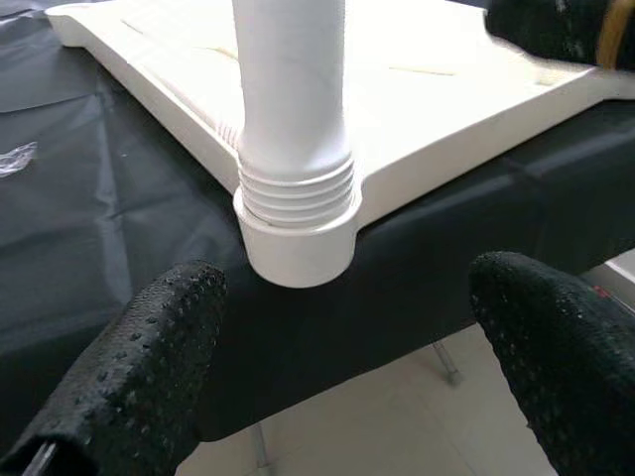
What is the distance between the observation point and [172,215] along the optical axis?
0.754 ft

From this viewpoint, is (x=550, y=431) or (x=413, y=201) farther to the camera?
(x=413, y=201)

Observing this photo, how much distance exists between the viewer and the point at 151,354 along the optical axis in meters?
0.063

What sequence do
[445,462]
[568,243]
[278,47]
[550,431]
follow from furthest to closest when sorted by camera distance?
[445,462] > [568,243] > [278,47] > [550,431]

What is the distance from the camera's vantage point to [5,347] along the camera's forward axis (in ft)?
0.550

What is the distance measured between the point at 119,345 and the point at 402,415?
2.904ft

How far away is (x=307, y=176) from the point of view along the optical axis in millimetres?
155

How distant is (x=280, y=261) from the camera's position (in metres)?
0.180

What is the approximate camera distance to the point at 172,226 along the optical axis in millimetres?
222

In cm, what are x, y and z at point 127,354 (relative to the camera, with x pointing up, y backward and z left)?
(-1.8, -6.1, 3.0)

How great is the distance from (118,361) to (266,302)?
0.419 ft

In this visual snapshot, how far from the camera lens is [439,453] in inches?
31.22

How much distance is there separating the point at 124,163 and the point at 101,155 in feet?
0.080

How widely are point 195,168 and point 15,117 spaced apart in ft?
0.658

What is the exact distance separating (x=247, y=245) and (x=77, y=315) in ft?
0.267

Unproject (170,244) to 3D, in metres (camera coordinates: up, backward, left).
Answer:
(-0.004, -0.211, 0.079)

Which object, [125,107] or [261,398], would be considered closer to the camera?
[261,398]

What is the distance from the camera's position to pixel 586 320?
0.218 feet

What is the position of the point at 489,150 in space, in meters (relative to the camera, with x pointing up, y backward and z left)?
(0.052, -0.241, -0.102)

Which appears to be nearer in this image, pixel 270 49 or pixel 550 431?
pixel 550 431

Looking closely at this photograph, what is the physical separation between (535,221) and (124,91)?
0.368 m

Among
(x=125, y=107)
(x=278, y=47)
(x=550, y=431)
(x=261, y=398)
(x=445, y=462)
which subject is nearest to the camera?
(x=550, y=431)

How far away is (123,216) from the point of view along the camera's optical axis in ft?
0.757
